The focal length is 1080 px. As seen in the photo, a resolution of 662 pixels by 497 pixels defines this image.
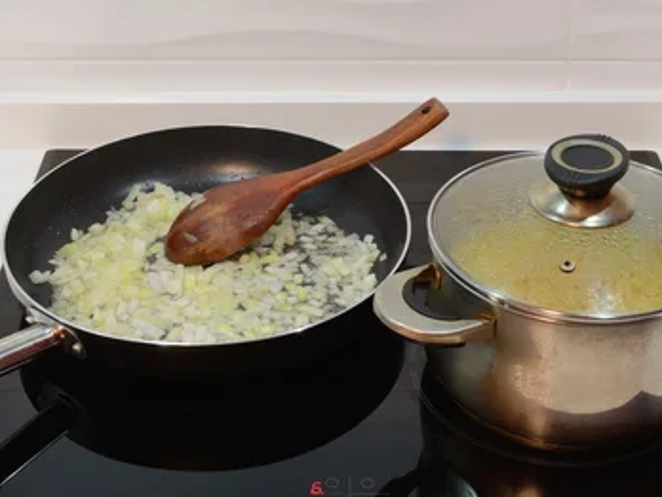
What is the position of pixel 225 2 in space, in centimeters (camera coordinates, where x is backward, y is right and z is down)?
(-110, -11, -25)

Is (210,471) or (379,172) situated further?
(379,172)

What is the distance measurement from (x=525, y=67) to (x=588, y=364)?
0.51m

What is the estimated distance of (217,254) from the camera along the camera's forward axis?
3.23 feet

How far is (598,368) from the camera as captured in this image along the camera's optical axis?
73cm

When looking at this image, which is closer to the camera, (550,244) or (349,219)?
(550,244)

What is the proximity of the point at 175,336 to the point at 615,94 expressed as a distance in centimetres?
57

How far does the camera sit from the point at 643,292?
2.42ft

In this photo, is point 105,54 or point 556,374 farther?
point 105,54

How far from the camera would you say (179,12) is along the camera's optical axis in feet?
3.63

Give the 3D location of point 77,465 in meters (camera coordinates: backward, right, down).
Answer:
(-0.80, -0.19, 0.16)

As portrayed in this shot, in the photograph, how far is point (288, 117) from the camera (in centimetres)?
116

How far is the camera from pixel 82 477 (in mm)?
785

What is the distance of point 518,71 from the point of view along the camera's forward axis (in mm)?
1157

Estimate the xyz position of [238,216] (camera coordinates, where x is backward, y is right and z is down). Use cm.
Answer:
(-98, -8, -3)

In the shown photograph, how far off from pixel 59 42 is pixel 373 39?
0.33 metres

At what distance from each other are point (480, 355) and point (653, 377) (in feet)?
0.38

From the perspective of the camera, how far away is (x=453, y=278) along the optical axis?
76cm

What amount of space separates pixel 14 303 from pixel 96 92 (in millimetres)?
301

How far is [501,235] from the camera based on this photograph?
789mm

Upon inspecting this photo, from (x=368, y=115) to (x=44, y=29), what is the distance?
354 millimetres
